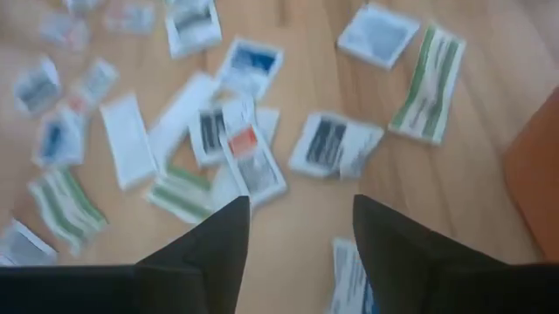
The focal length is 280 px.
Sideways, where's the white packet at [377, 35] compared to the fingertips in cm? Answer in JSON. Count right as positive.
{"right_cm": 7.0}
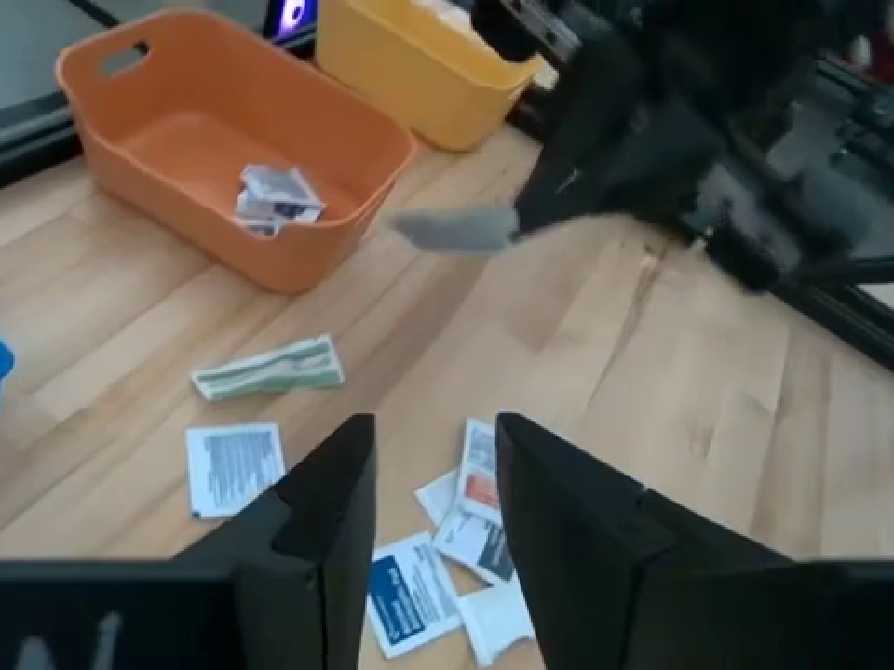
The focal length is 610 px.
Sideways, where's the orange bin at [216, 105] compared to the fingertips in cm? Answer in JSON. Count right as positive.
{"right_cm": -14.1}
